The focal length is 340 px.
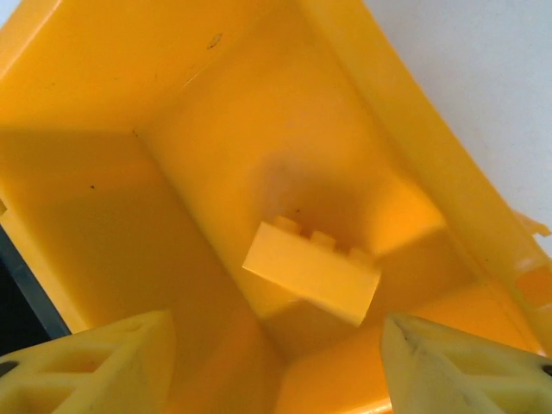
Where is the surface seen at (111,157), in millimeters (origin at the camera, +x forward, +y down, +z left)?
(147, -22, 71)

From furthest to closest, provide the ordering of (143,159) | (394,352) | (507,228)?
(143,159) → (394,352) → (507,228)

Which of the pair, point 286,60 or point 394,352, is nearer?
point 394,352

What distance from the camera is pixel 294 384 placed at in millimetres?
151

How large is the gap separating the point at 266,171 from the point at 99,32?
81mm

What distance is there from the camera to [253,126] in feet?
0.498

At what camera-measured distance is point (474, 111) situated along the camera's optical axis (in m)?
0.127

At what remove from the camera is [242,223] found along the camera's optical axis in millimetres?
163

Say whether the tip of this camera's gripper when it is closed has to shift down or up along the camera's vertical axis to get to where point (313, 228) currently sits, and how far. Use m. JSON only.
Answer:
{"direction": "up", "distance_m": 0.024}

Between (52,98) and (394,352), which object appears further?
(52,98)

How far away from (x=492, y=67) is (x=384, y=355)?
108 mm

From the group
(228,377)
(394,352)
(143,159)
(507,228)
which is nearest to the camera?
(507,228)

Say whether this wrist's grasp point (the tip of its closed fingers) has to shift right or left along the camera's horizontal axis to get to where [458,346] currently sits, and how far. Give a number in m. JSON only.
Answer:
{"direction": "right", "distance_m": 0.038}

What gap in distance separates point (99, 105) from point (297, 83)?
81 millimetres

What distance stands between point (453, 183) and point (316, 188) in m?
0.085

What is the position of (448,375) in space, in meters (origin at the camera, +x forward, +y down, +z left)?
(0.061, 0.031, -0.032)

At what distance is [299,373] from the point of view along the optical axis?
157 mm

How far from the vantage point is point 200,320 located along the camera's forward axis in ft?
0.452

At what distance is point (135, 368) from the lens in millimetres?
70

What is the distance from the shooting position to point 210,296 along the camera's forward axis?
15.0 centimetres

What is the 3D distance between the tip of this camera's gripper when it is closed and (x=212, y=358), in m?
0.053

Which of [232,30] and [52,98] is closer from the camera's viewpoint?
[52,98]

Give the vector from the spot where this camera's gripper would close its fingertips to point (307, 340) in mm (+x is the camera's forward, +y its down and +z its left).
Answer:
(70, 31, -15)

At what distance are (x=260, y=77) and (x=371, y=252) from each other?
0.090m

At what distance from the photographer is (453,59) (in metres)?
0.126

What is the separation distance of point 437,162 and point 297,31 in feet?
0.324

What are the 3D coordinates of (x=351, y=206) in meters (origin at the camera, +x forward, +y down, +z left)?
(0.146, 0.000, -0.033)
